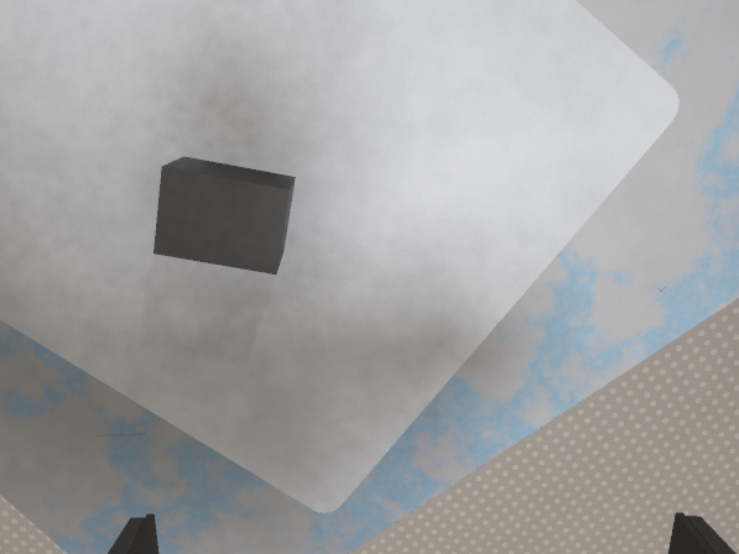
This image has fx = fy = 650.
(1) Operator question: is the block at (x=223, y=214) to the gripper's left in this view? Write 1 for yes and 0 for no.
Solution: 1
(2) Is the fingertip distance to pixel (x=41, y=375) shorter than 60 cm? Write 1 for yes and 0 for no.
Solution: 1
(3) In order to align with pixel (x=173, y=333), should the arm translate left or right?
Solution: left
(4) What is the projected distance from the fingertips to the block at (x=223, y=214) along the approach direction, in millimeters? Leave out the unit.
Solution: 181
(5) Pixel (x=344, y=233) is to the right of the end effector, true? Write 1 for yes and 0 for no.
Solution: 0
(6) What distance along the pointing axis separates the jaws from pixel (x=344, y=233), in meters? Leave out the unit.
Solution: 0.22
